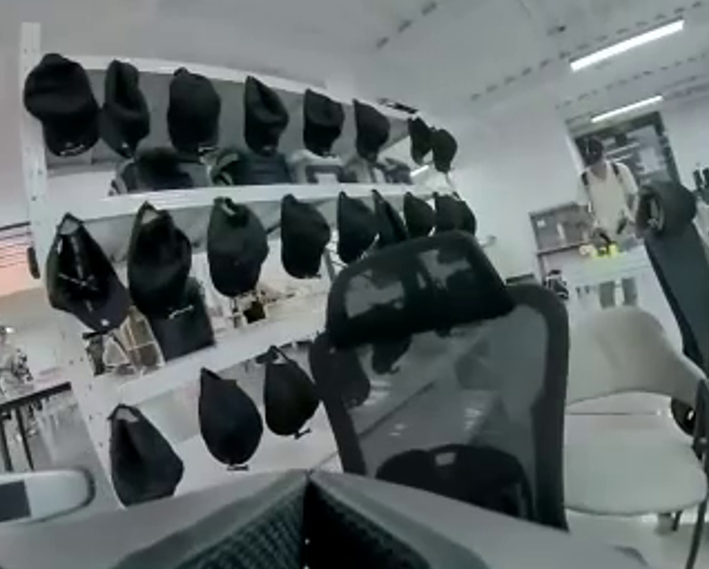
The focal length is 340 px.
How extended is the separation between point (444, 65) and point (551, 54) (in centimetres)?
142.8

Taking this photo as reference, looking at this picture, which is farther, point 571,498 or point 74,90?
point 571,498

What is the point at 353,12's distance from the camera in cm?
212.7

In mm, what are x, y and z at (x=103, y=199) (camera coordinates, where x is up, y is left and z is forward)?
(205, 566, 637)

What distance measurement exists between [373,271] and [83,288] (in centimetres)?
60.4

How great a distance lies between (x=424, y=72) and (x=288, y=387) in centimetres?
360.9

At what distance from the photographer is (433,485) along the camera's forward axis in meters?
0.606

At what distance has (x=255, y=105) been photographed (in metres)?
0.945

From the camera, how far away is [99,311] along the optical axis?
0.572 m

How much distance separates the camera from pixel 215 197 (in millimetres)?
852

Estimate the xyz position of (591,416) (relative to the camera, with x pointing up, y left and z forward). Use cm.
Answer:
(-71.7, -136.9, 166.2)

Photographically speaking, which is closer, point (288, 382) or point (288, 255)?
point (288, 382)

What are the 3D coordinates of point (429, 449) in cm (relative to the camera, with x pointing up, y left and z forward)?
(-32.7, -15.6, 62.9)

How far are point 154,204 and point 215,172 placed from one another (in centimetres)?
47.4

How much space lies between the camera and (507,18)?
2.552 meters

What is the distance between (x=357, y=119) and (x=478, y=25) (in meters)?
2.331

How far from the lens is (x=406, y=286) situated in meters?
0.655

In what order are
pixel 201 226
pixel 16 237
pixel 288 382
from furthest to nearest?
pixel 16 237, pixel 201 226, pixel 288 382

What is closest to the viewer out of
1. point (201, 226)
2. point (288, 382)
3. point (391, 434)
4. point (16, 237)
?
point (391, 434)

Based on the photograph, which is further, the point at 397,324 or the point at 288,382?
the point at 288,382

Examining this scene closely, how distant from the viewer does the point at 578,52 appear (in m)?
3.318

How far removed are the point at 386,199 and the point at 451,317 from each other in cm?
90.2

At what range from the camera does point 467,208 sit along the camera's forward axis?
187.2 cm
